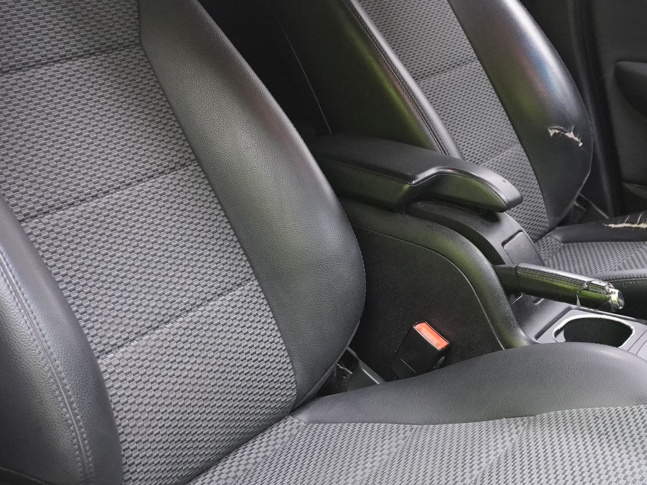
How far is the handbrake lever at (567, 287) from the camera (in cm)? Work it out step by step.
Edges: (496, 273), (623, 298)
Actual size ~ 15.6 cm
Apparent size = sqrt((623 - 496)**2 + (298 - 273)**2) = 129 px
Focal length ~ 1180 px
Distance from the camera = focal length * actual size / apparent size = 1180 * 15.6 / 129 = 142.7 cm
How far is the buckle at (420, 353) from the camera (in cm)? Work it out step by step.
Edges: (428, 322), (400, 378)
Actual size ~ 7.7 cm
Apparent size = sqrt((428 - 400)**2 + (378 - 322)**2) = 63 px
Distance from the camera = focal length * actual size / apparent size = 1180 * 7.7 / 63 = 144.2 cm
